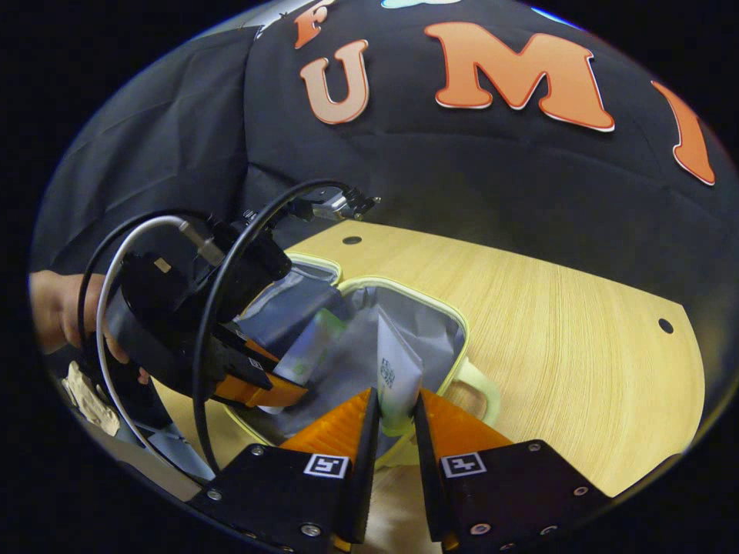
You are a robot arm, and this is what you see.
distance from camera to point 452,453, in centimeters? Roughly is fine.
It's roughly 7cm from the lens.
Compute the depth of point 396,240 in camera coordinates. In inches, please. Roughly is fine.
Maybe 25in.
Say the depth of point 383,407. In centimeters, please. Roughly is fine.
Maybe 12cm.
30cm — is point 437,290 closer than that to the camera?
no
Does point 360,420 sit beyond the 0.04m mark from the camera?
yes
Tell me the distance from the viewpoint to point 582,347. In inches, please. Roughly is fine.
That's 11in.
